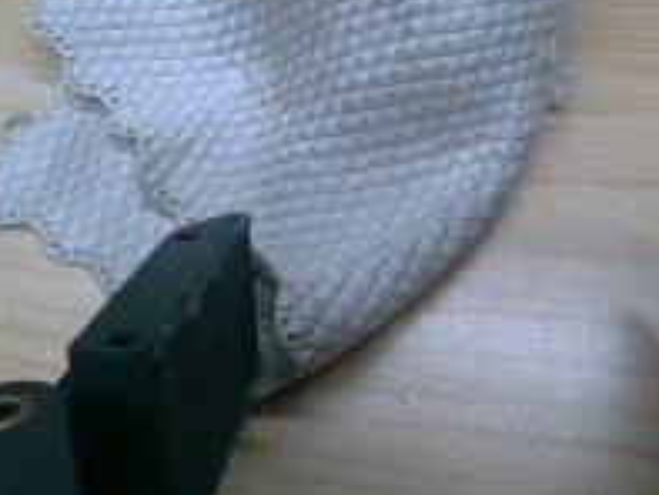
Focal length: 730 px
Question: Between the spot at pixel column 657, row 172 and the spot at pixel column 199, row 249, which is at greater depth?
Answer: the spot at pixel column 657, row 172

Question: Tell me the distance from the camera to the white cloth seen at column 319, row 95.
Answer: 0.117 m

Question: Please identify which of the spot at pixel column 8, row 199 and the spot at pixel column 483, row 446 is nearest the camera.
Answer: the spot at pixel column 483, row 446

